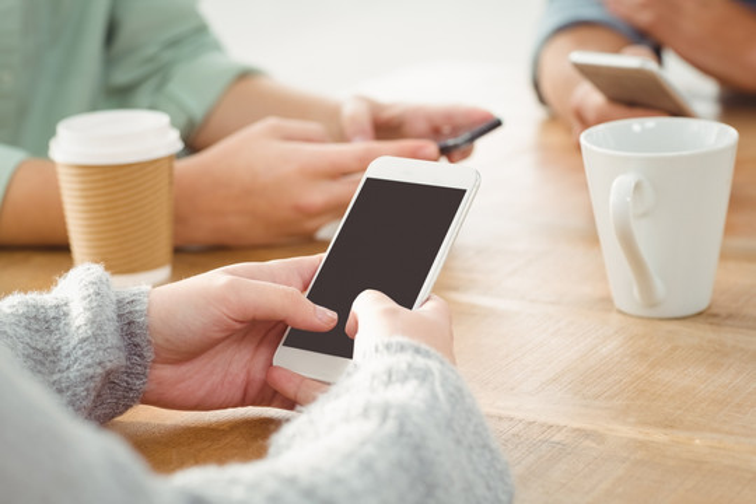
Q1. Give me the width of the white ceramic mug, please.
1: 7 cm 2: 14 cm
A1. 1

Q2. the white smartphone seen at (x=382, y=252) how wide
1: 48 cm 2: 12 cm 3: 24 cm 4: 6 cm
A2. 4

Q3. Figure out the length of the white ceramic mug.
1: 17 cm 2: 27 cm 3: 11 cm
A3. 3

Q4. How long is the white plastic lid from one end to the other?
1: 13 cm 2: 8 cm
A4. 2

